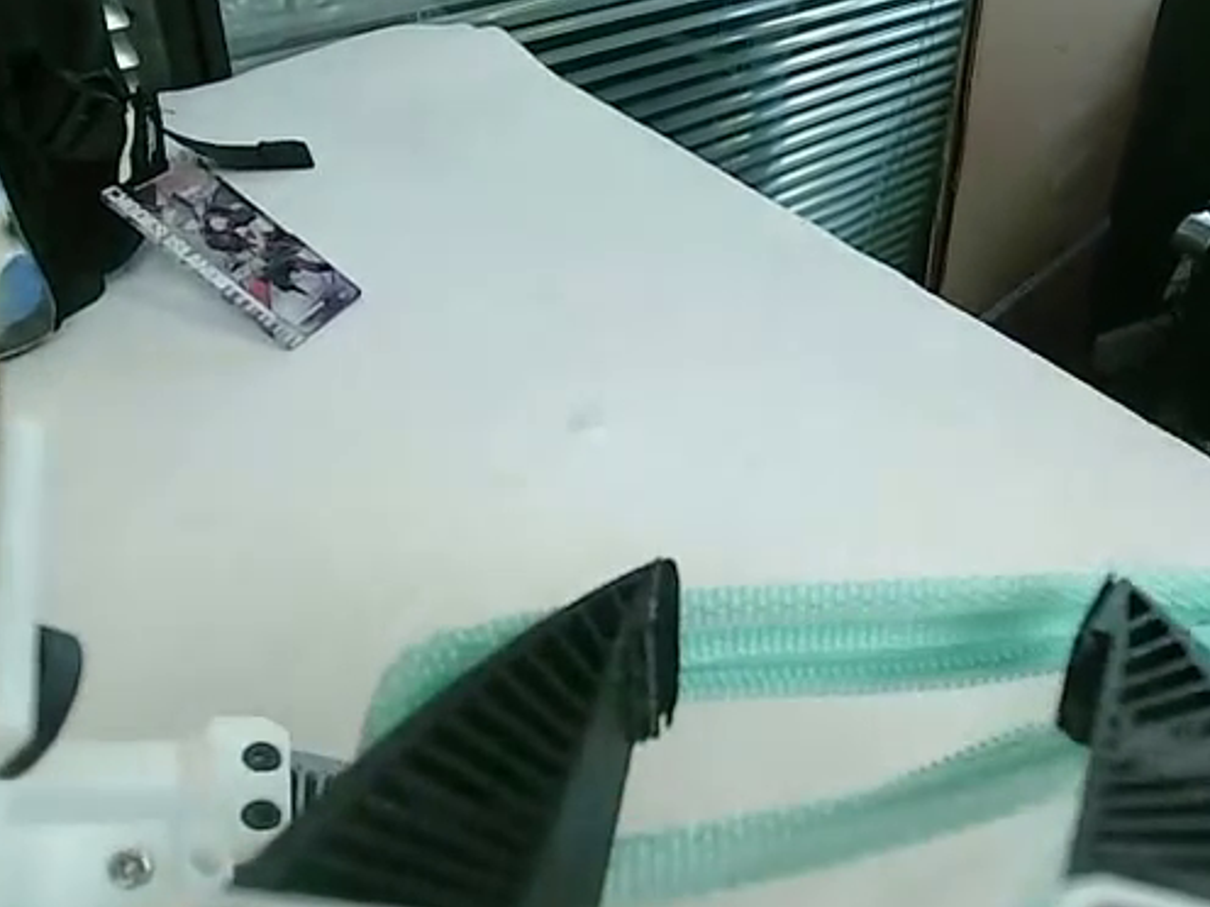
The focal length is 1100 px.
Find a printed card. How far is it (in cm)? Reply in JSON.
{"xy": [235, 257], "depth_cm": 46.8}
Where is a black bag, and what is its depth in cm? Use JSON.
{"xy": [37, 64], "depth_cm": 42.6}
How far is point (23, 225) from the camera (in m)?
0.423
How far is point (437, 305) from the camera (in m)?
0.496
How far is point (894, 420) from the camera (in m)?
0.475
